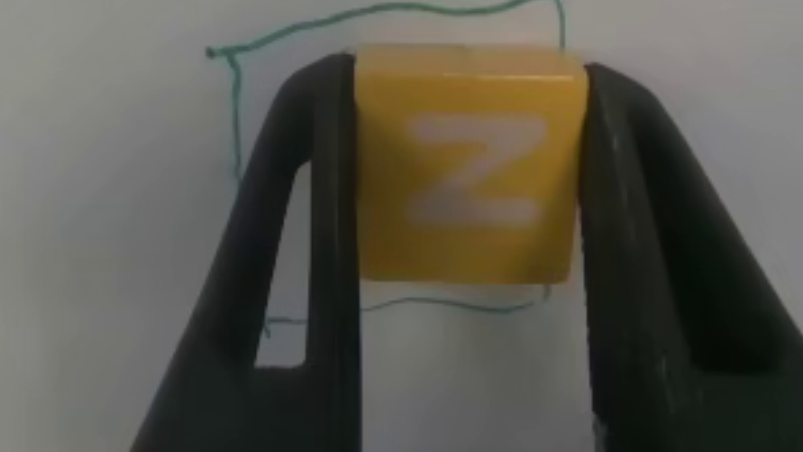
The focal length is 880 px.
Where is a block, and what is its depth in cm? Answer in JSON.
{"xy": [469, 109], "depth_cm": 11.3}
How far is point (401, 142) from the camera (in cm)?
11.5
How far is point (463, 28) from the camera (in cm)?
12.3
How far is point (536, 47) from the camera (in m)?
0.123
